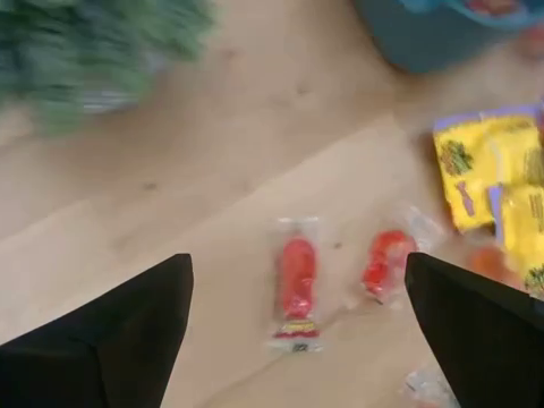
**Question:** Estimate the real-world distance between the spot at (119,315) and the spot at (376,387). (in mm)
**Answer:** 196mm.

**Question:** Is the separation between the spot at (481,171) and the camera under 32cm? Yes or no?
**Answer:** Yes.

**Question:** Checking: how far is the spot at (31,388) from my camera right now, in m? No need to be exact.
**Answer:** 0.05m.

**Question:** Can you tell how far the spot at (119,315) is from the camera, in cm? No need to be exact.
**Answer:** 7cm.

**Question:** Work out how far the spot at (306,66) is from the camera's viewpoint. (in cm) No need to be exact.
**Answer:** 24cm.

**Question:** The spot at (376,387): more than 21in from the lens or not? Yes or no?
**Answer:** No.

